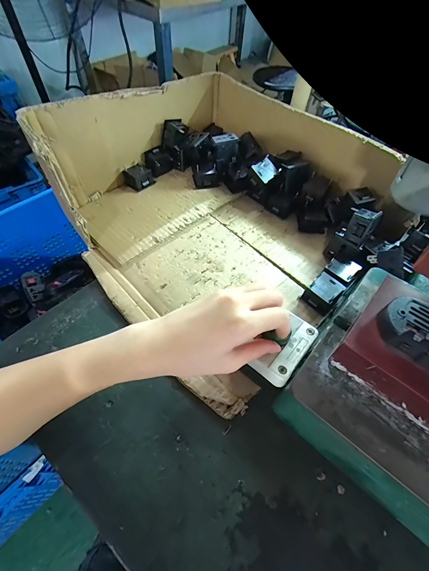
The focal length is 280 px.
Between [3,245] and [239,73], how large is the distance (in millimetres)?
2152

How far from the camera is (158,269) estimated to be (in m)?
0.367

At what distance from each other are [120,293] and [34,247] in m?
0.535

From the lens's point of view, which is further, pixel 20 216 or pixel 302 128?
pixel 20 216

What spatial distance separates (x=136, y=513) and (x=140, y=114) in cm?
49.5

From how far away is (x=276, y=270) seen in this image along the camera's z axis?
0.385 m

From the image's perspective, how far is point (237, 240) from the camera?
0.410 metres

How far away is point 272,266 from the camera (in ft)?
1.274

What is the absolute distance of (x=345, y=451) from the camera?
225 millimetres

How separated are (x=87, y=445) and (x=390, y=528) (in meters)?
0.273

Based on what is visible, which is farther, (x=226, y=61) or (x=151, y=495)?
(x=226, y=61)

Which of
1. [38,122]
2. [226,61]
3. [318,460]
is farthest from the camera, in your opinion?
[226,61]

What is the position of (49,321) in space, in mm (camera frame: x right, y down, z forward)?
(-190, 42, 318)

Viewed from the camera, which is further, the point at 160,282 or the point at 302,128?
the point at 302,128

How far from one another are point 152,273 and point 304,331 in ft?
0.667

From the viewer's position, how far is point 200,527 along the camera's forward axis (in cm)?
22.6

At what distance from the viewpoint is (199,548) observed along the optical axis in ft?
0.717

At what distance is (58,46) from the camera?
4.049 ft

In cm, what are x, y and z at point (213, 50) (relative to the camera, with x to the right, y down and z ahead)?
(-0.7, -179.7, 210.6)

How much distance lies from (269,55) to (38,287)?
255.6 cm

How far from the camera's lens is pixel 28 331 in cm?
30.9

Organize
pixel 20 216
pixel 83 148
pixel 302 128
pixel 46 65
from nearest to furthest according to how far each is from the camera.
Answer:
pixel 83 148, pixel 302 128, pixel 20 216, pixel 46 65

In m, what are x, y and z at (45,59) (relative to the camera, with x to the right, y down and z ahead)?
(-0.754, -1.008, 1.229)
